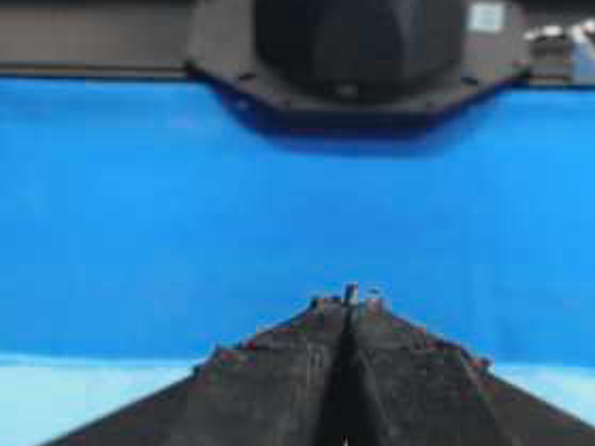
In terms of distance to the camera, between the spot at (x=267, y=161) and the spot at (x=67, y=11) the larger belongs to the spot at (x=67, y=11).
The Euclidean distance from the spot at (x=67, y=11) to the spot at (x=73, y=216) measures 263 millimetres.
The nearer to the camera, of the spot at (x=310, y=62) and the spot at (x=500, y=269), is the spot at (x=500, y=269).
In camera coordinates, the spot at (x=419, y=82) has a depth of 769 millimetres.
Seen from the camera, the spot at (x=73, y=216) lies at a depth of 700 millimetres.
